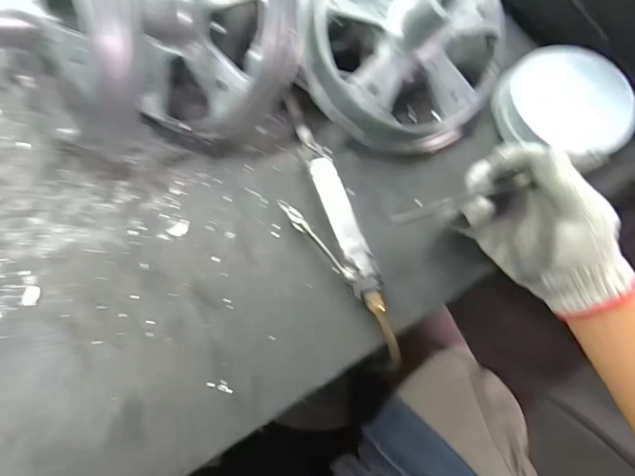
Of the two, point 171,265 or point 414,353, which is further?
point 414,353

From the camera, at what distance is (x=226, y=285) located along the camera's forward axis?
0.347 m

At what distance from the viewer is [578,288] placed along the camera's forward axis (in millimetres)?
301

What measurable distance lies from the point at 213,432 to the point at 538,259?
0.320 m

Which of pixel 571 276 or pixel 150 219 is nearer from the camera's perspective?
pixel 571 276

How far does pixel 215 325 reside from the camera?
1.106 feet

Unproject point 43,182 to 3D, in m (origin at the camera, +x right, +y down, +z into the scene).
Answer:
(-0.281, -0.057, 0.369)

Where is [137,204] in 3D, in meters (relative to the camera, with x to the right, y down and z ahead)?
(-0.183, -0.034, 0.365)

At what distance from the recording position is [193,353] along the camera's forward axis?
0.331 meters

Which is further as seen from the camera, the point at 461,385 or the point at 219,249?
the point at 461,385

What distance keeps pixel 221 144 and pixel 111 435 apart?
0.290 meters

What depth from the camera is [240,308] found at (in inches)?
13.49

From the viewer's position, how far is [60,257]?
35.3cm

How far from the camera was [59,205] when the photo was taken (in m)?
0.362

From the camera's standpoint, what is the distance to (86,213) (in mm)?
361

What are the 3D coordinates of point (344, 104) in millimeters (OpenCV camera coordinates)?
(25, -127, 341)

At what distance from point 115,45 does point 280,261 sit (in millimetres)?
221

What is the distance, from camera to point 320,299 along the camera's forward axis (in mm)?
348

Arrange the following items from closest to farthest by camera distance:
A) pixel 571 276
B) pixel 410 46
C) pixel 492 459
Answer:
pixel 571 276, pixel 410 46, pixel 492 459

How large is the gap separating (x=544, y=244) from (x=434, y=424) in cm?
23.5

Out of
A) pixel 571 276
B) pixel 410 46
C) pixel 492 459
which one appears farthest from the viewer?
pixel 492 459

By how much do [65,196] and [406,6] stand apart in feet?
1.236

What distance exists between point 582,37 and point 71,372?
59.1 centimetres
